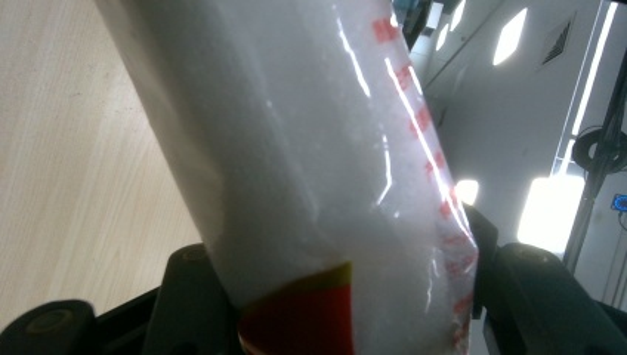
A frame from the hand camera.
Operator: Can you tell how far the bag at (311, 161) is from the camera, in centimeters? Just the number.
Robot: 6.1
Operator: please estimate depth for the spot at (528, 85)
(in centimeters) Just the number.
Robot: 276.6
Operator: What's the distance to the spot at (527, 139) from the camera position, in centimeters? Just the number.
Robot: 268.4
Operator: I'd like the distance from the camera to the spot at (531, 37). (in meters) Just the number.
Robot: 2.852
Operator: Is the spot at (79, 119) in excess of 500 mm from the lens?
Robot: nope
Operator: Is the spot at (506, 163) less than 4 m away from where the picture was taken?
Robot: yep
